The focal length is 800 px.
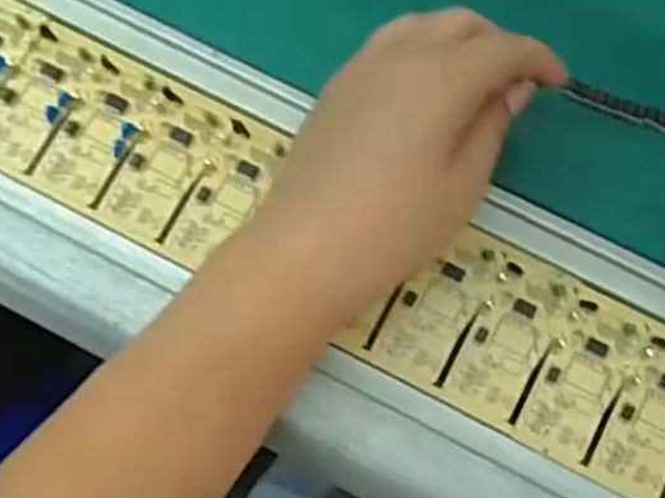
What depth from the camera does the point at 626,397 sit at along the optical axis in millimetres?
336

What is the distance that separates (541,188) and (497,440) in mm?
156

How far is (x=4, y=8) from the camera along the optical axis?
15.36 inches

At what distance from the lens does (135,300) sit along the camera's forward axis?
1.144 feet

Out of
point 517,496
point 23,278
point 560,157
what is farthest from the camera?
point 560,157

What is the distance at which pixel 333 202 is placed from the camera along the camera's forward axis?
0.272 meters

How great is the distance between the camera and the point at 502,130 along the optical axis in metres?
0.305

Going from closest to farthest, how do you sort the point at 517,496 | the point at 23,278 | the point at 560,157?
the point at 517,496, the point at 23,278, the point at 560,157

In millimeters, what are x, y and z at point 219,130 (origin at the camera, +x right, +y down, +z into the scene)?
(-52, -55, 372)

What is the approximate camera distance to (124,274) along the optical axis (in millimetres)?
353

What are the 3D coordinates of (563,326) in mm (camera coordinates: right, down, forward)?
(102, 34, 344)

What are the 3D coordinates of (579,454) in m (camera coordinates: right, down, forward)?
(0.106, 0.088, 0.333)

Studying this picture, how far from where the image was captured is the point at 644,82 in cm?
43.9

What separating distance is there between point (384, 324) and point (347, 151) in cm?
10.4

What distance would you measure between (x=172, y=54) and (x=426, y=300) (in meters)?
0.163

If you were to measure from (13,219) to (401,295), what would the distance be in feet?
0.575

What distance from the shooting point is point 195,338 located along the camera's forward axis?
28.3 cm

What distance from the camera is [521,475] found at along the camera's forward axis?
12.61 inches

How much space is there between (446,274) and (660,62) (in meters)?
0.188

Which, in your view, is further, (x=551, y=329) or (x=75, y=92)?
(x=75, y=92)

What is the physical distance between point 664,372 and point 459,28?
0.172 m

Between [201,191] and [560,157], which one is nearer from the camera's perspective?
[201,191]

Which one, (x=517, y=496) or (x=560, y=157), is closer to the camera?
(x=517, y=496)
